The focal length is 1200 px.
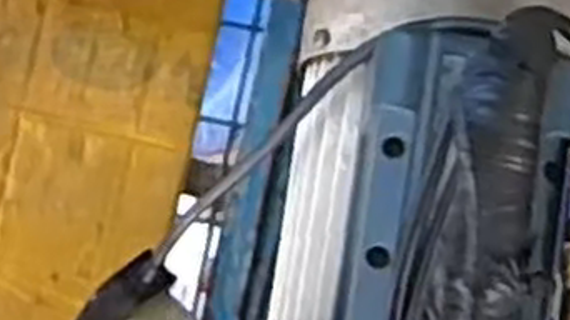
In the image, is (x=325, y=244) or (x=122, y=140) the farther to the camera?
(x=122, y=140)

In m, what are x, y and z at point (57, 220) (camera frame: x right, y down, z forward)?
(-0.117, 0.032, 0.626)

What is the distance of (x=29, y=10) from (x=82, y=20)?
0.029 metres

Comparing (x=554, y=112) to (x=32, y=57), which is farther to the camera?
(x=32, y=57)

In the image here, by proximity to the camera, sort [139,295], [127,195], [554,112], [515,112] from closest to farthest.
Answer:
1. [515,112]
2. [554,112]
3. [139,295]
4. [127,195]

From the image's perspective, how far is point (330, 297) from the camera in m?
0.485

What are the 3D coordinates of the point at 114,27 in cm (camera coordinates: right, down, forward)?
(-9.0, -7.0, 63.8)

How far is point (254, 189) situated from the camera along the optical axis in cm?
60.8

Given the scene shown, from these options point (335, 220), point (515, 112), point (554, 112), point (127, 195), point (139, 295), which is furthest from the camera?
point (127, 195)

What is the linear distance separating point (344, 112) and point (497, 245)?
0.482ft

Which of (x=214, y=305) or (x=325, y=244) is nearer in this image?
(x=325, y=244)

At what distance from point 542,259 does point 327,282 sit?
94 millimetres

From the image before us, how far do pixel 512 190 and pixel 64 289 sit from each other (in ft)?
1.025

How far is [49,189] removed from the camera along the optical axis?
629mm

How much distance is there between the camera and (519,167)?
38.1cm

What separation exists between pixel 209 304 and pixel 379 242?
18.3cm

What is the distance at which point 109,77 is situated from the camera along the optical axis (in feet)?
2.081

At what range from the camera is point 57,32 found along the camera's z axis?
641 mm

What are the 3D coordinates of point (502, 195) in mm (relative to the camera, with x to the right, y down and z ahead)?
(69, 11, 375)

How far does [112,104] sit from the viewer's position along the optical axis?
632 mm

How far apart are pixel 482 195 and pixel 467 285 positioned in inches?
1.13

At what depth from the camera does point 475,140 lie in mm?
378

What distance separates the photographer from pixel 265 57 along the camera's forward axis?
620 millimetres
